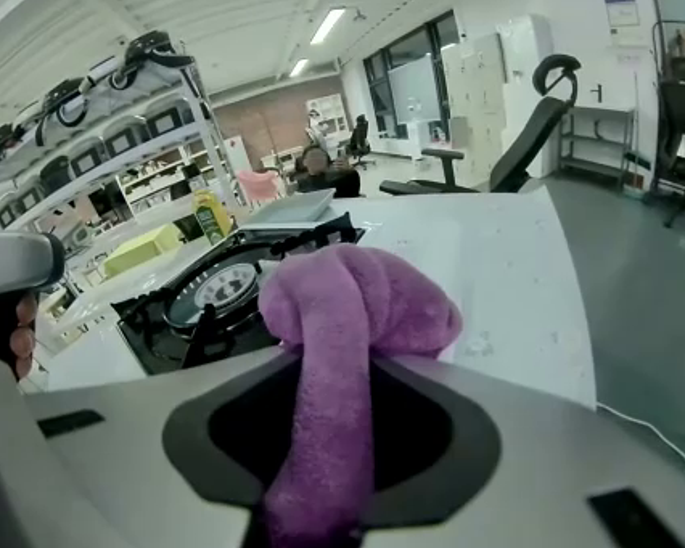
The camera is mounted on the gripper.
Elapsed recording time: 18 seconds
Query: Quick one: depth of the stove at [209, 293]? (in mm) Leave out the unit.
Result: 228
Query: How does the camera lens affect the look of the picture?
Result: Wide-angle distortion with a tilted view
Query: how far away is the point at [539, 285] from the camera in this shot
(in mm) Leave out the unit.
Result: 214
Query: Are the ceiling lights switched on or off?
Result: The ceiling lights are switched on.
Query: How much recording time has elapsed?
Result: The elapsed recording time is 18 seconds.
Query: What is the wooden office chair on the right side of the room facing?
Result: The office chair on the right isn't wooden; it is black with a padded headrest.
